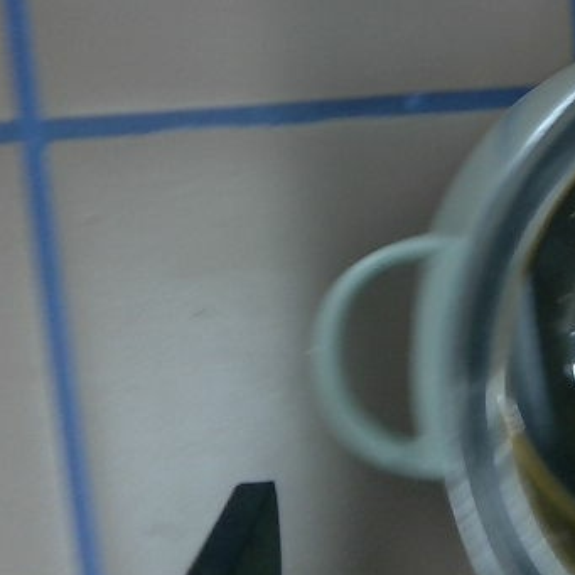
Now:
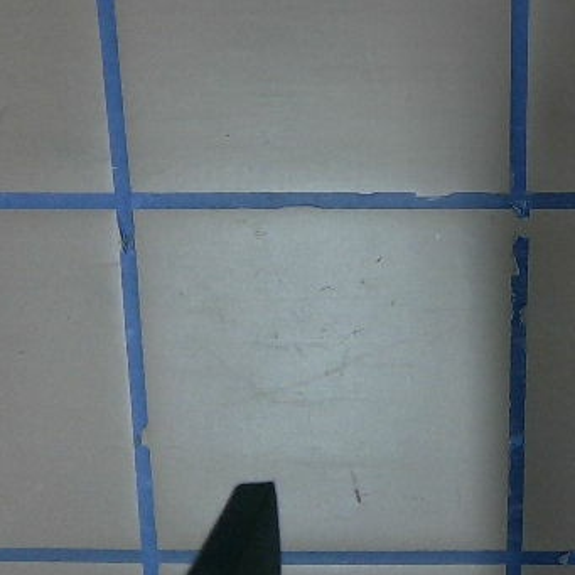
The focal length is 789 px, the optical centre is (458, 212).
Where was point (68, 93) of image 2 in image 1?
out of view
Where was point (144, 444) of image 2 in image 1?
out of view
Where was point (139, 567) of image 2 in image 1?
out of view
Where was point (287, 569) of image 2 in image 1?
out of view
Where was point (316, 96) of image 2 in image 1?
out of view
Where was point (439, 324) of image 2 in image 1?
out of view
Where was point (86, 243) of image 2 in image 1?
out of view
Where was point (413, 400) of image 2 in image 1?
out of view
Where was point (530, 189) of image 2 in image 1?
out of view
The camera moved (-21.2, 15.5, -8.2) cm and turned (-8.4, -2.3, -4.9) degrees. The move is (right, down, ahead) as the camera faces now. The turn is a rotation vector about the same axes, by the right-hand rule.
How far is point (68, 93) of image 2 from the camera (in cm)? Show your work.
In image 1: out of view, so can't triangulate
Estimated depth ≈ 44.9 cm
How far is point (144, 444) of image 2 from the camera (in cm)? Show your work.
In image 1: out of view, so can't triangulate
Estimated depth ≈ 49.0 cm
